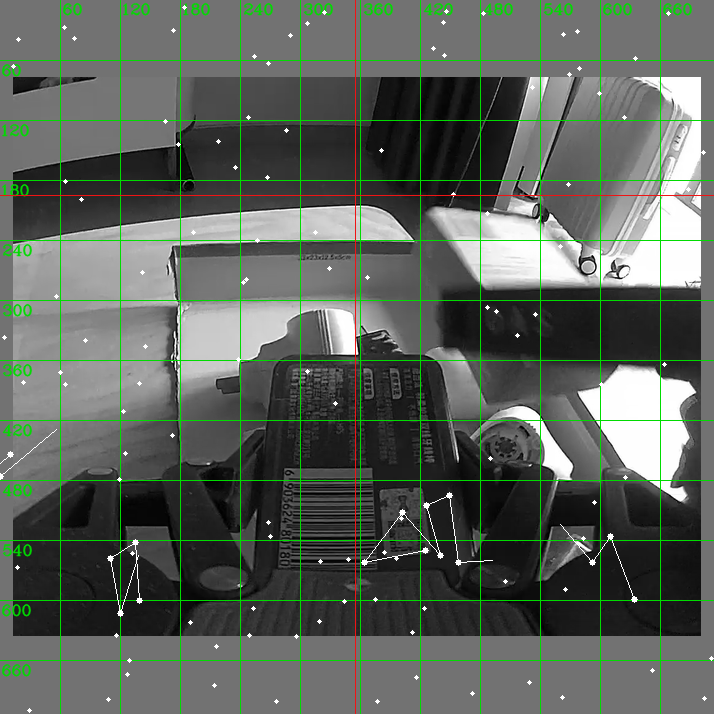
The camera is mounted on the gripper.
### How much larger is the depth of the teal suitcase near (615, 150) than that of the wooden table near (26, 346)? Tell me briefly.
Approximately 77.0 centimetres.

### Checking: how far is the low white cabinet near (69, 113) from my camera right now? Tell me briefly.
About 79.8 centimetres from the camera.

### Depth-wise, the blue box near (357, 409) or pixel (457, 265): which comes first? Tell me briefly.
The blue box near (357, 409), I think.

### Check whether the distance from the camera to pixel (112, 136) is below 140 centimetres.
yes

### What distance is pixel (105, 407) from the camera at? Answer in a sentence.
I'd say 24.3 centimetres.

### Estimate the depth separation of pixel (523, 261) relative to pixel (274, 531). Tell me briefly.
Estimated 8.3 centimetres.

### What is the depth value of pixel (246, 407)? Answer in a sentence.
The camera is 26.1 centimetres from pixel (246, 407).

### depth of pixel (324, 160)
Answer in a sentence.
It's roughly 144.3 centimetres from the lens.

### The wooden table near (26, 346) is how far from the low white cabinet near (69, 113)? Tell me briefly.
Somewhere around 88.9 centimetres.

